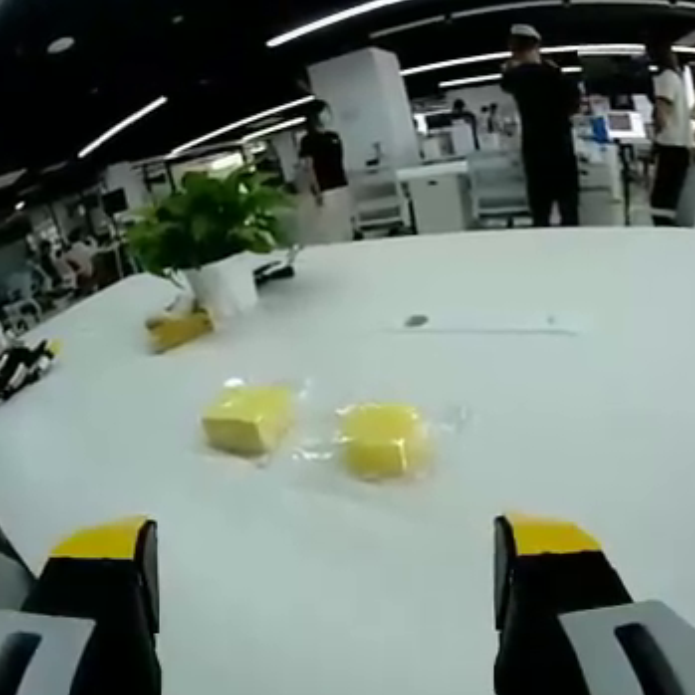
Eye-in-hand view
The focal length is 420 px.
Question: Which way should the potted plant at pixel <218, 218> slide to get closer to the centre of the photo, right or left?
a) left
b) right
Answer: b)

Question: If I want a cropped picture showing the round yellow silicone block at pixel <383, 435> without the potted plant at pixel <218, 218>, should I cut from the left or right side?
a) left
b) right
Answer: a)

